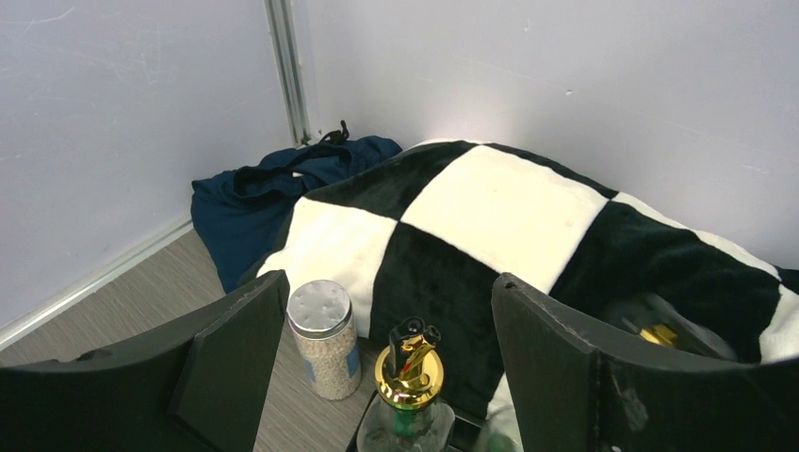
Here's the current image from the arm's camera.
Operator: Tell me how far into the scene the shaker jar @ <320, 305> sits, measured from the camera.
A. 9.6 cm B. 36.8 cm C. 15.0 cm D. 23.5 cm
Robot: B
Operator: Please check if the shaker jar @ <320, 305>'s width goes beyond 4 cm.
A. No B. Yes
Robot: B
